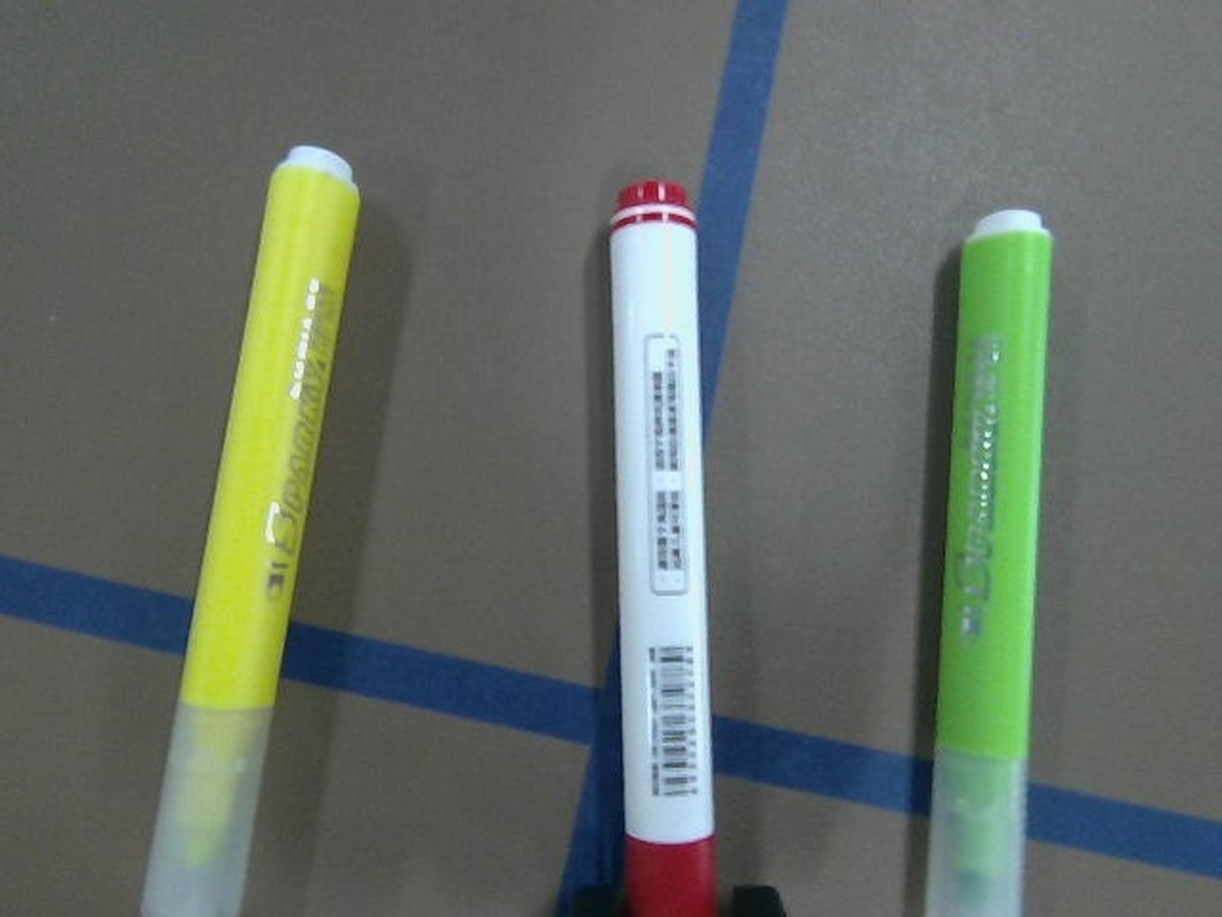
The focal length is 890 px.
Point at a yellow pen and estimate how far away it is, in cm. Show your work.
Pixel: (252, 553)
Opposite edges: (209, 528), (301, 543)
Size in pixels = √((301 − 209)² + (543 − 528)²) = 93 px
Physical size ≈ 1.5 cm
Distance = focal length × physical size ÷ size in pixels = 890 × 1.5 ÷ 93 = 14.4 cm
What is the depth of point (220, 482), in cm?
15.1
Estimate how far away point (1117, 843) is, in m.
0.160
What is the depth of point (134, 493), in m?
0.160
